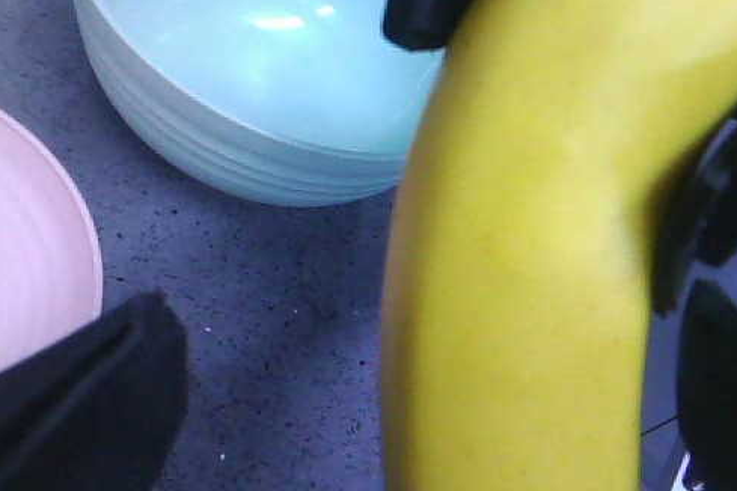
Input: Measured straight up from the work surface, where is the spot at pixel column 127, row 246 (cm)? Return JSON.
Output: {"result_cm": 0.0}
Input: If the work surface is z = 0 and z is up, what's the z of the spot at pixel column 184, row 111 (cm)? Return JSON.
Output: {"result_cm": 8.5}
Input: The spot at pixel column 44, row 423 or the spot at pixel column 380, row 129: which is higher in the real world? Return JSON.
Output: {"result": "spot at pixel column 44, row 423"}
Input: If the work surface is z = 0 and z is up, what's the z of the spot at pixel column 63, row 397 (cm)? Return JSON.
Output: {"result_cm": 21.6}
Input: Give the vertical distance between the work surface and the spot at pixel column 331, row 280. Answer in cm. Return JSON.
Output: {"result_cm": 0.0}
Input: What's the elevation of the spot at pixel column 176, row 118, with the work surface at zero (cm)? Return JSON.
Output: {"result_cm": 7.6}
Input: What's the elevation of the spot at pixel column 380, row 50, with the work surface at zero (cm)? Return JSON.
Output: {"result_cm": 3.7}
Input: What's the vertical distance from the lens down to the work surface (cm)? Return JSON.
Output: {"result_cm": 29.7}
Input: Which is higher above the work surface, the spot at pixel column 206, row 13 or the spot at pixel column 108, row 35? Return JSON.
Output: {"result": "spot at pixel column 108, row 35"}
